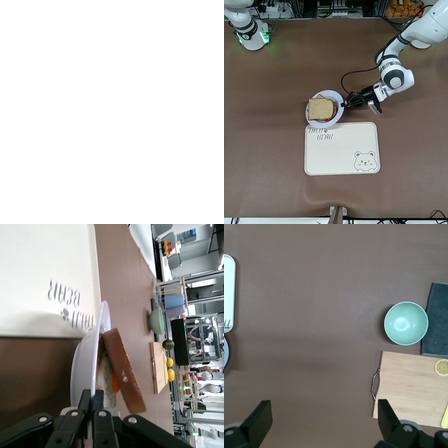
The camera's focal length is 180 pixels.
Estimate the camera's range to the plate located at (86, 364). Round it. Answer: The camera is 7 inches from the plate located at (86, 364).
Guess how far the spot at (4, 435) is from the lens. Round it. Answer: Somewhere near 4 inches.
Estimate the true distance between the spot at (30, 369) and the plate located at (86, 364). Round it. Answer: It comes to 3 inches.
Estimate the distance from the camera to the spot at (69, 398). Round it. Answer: It's 10 inches away.
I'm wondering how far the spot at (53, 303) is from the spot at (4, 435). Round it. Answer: ~8 inches
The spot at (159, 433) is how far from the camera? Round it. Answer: 4 inches from the camera.
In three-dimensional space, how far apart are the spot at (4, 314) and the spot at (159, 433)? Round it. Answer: Best guess: 7 inches.
